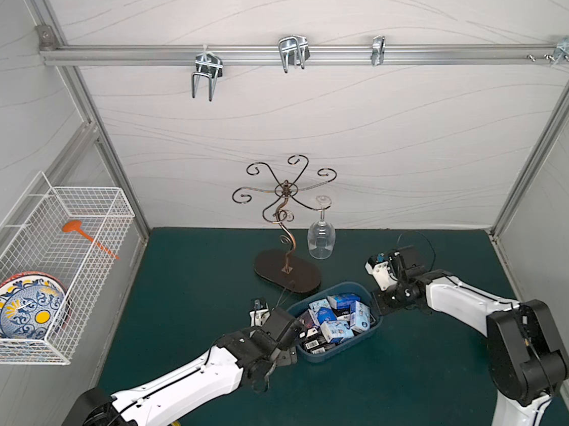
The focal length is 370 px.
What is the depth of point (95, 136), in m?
0.949
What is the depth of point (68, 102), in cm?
88.7
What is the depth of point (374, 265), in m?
0.912
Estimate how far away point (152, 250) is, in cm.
120.9
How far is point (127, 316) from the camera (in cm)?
103.3
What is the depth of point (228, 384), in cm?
56.3
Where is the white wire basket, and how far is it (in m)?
(35, 289), 0.631 m
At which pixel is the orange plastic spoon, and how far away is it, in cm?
(73, 225), 79.4 cm
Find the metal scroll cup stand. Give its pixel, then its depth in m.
(288, 269), 1.111 m
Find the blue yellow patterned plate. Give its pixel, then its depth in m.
(24, 305), 0.632 m
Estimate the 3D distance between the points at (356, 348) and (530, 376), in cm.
47.5
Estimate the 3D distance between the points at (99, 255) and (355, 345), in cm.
61.4
